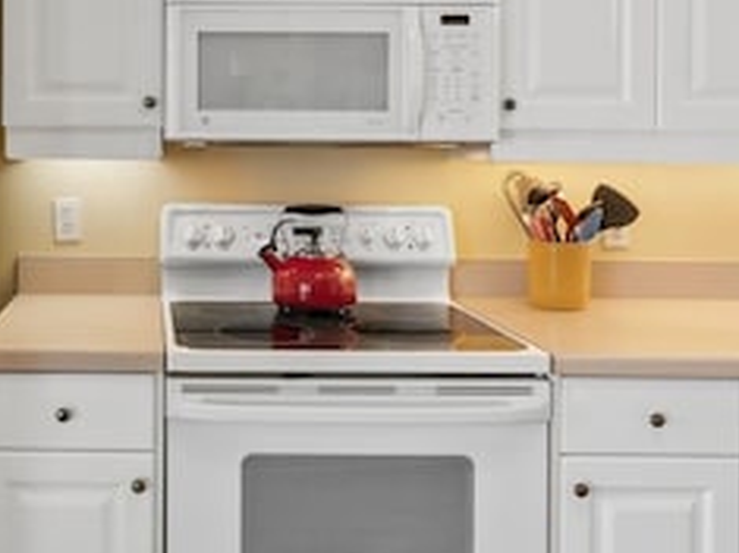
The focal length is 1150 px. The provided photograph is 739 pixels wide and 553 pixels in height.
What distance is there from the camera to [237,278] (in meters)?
2.93

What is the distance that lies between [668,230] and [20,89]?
67.8 inches

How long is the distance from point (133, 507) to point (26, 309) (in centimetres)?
65

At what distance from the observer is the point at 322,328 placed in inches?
103

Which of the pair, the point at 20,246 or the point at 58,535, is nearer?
the point at 58,535

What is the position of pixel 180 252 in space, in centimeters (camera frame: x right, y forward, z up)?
(-47, 286, 6)

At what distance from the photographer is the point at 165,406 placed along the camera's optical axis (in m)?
2.28

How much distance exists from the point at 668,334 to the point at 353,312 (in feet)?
2.21

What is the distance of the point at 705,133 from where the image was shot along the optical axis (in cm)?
286

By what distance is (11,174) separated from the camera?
2903mm

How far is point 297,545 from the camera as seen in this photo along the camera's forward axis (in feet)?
7.79

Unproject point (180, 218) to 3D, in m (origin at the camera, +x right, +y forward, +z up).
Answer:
(-0.47, 2.87, 0.14)

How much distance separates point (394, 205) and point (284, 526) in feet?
3.33

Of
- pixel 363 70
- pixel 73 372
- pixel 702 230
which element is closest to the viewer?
pixel 73 372

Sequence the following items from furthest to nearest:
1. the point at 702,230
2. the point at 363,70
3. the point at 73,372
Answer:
1. the point at 702,230
2. the point at 363,70
3. the point at 73,372

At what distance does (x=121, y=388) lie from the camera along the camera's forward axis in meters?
2.28

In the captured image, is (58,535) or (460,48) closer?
(58,535)

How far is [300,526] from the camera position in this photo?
2.37 metres

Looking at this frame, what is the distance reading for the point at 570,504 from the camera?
2.45m

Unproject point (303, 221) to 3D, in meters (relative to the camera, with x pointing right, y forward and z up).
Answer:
(-0.17, 2.91, 0.14)

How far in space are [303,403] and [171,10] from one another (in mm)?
949

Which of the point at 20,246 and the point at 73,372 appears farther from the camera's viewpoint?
the point at 20,246

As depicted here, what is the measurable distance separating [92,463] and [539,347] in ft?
3.04
